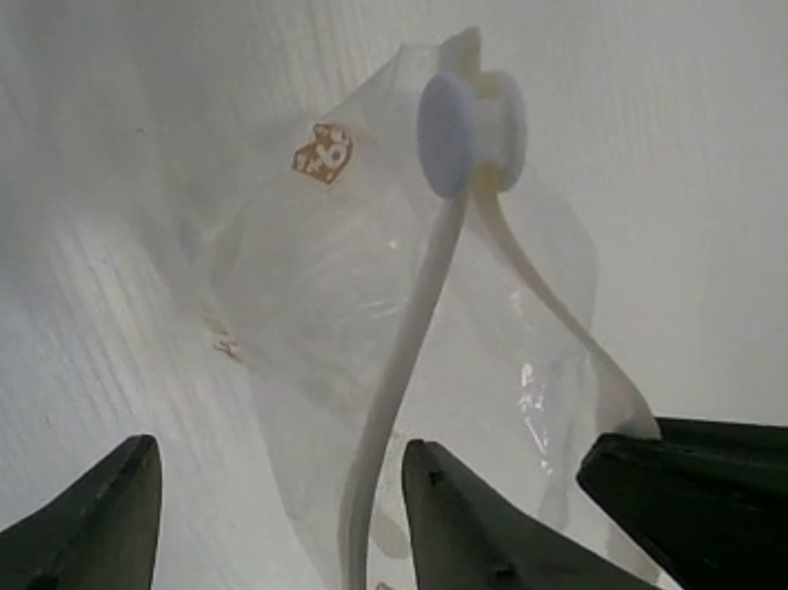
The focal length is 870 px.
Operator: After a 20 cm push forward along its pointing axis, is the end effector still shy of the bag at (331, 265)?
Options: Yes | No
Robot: No
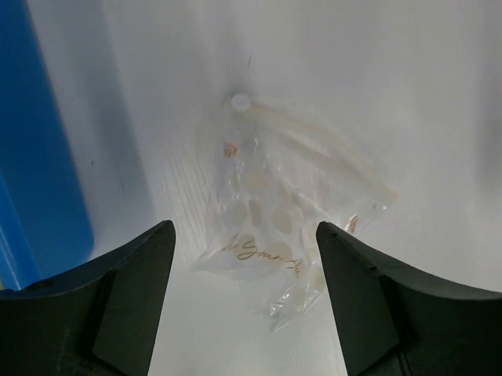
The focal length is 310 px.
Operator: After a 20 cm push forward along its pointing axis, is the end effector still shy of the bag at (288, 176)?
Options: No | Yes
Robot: No
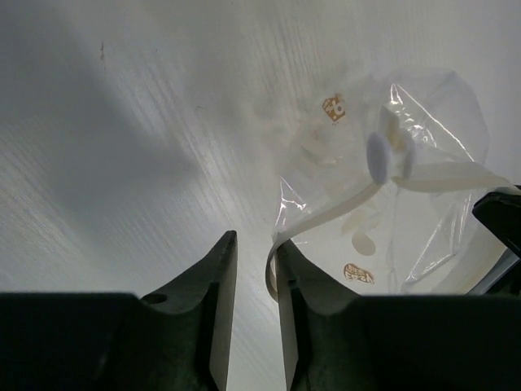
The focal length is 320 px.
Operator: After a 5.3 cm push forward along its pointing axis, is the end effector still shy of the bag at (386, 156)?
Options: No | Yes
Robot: Yes
